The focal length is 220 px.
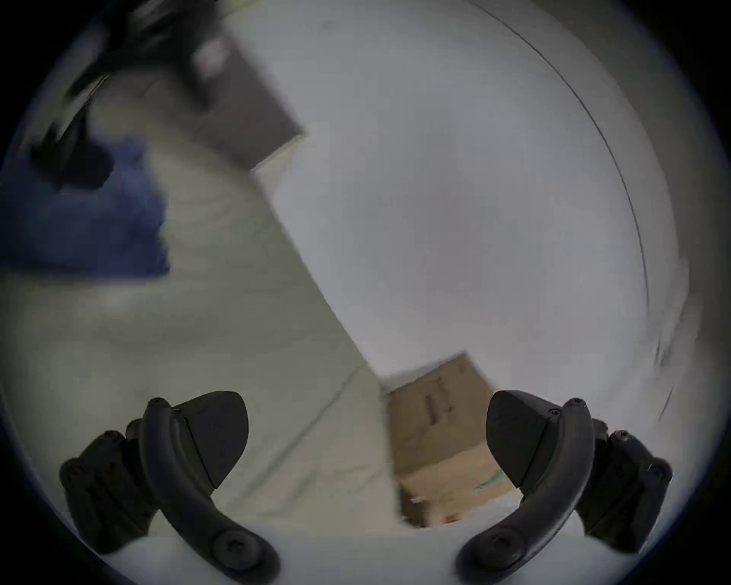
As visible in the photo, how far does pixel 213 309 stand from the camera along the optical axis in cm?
38.9

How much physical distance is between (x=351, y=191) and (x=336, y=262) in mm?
368

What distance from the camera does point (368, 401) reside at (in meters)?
0.807

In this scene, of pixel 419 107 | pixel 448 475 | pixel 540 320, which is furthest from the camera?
pixel 540 320

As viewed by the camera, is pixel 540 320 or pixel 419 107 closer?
pixel 419 107

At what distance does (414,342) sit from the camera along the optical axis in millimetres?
1118

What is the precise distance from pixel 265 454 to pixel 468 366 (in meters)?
0.961

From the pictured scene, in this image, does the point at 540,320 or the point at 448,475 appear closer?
the point at 448,475

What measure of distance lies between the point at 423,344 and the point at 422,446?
547 millimetres

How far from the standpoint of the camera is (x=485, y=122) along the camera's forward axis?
86.1cm

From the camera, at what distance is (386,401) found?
971mm

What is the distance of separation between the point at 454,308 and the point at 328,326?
64.8 centimetres

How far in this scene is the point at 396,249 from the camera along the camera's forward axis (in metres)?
1.043

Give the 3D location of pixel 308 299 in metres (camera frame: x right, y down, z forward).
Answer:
(-0.235, 0.026, 0.884)

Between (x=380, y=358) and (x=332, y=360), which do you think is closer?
(x=332, y=360)

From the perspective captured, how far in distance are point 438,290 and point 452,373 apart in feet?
1.420

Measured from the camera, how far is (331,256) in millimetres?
1076

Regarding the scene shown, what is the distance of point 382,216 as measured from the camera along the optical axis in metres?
1.021

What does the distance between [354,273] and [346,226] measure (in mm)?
241

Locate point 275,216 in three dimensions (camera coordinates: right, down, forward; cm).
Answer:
(-46.3, -39.0, 100.7)

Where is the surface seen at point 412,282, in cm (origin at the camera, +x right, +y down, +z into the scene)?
(23.4, -5.4, 106.4)

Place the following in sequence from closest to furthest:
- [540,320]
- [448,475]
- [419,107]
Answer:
[448,475], [419,107], [540,320]

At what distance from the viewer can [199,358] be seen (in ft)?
0.976
